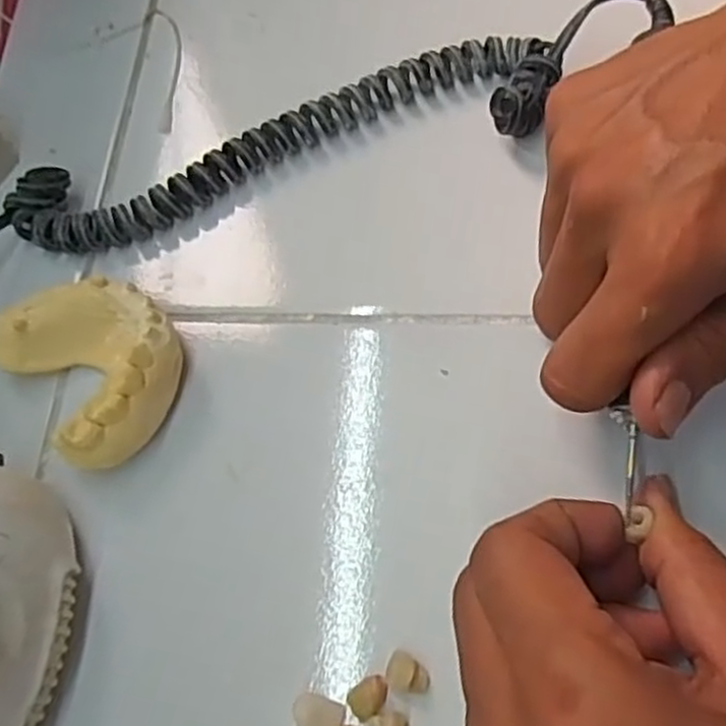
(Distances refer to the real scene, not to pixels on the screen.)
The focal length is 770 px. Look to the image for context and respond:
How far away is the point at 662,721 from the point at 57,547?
0.568ft

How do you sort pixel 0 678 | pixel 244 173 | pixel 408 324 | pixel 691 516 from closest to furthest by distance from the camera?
pixel 0 678
pixel 691 516
pixel 408 324
pixel 244 173

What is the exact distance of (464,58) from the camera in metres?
0.305

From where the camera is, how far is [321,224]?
12.35 inches

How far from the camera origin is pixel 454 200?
0.999ft

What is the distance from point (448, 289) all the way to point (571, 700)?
18.2cm

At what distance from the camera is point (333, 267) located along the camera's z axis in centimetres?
31.7

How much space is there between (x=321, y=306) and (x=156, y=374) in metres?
0.083

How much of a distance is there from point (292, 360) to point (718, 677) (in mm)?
166

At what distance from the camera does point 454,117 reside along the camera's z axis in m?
0.307

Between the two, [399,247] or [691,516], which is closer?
[691,516]

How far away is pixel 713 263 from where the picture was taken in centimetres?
19.4

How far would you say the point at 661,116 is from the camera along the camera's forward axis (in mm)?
206

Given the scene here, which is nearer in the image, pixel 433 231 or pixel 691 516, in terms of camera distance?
pixel 691 516

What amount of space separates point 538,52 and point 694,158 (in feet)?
0.401

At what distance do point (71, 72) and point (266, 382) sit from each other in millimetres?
175

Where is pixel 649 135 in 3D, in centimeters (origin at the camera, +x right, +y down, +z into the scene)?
(7.9, -6.3, 20.5)

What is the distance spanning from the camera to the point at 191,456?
27.4 centimetres

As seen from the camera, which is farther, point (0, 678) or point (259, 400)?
point (259, 400)

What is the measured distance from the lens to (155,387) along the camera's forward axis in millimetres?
259

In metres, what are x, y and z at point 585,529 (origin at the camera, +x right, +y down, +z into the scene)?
(0.062, 0.046, 0.213)

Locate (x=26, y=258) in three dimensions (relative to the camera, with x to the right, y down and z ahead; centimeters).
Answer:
(-12.9, -4.1, 30.1)

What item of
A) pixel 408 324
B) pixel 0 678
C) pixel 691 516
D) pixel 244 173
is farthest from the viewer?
pixel 244 173
